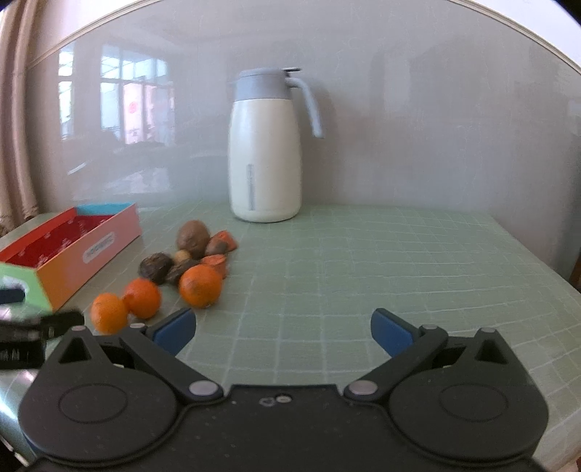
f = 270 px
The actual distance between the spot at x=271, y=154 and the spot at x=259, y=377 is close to 13.1 inches.
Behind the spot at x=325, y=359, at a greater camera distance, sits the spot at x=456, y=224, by 10.1 inches.
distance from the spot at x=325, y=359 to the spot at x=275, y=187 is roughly 12.0 inches
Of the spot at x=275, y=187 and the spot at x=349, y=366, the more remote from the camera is the spot at x=275, y=187.
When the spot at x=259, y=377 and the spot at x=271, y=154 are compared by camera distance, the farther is the spot at x=271, y=154.
